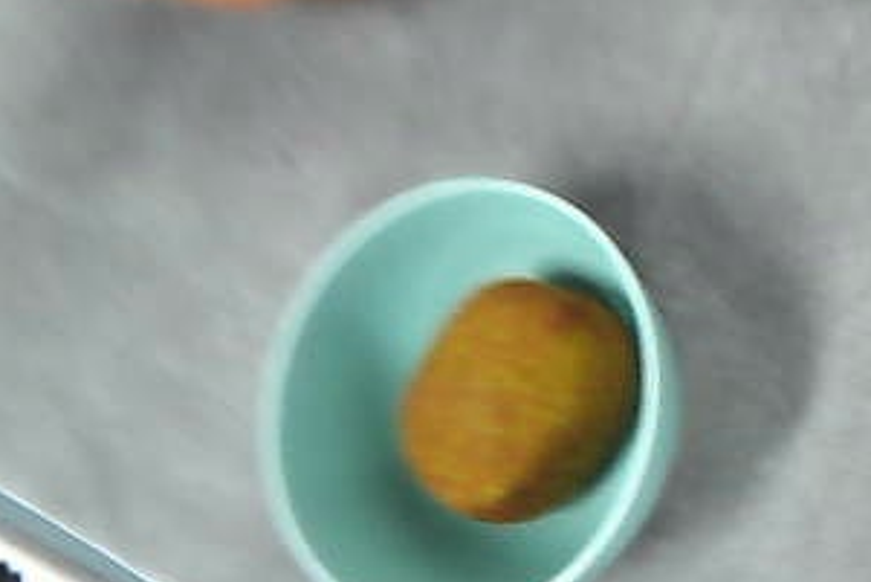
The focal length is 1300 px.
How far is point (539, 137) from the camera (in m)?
0.413
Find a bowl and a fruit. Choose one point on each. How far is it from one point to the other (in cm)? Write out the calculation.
Bowl: pixel (394, 557), depth ~ 36.3 cm
Fruit: pixel (522, 392), depth ~ 34.4 cm
Difference across the image ~ 5.9 cm
Depth difference = 36.3 - 34.4 = 1.9 cm
Distance = sqrt(difference across the image**2 + depth difference**2) = sqrt(5.9**2 + 1.9**2) = 6.2 cm
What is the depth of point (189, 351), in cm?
46.5
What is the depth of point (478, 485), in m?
0.348
